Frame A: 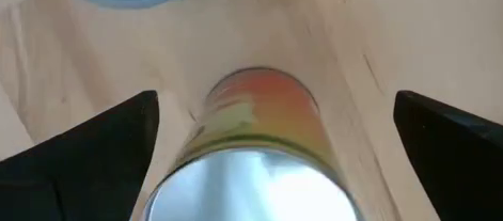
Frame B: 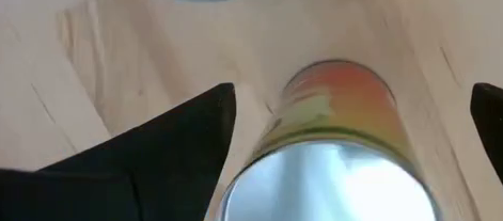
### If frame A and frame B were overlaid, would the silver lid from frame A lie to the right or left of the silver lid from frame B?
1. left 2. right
1

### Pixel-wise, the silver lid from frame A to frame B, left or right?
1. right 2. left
1

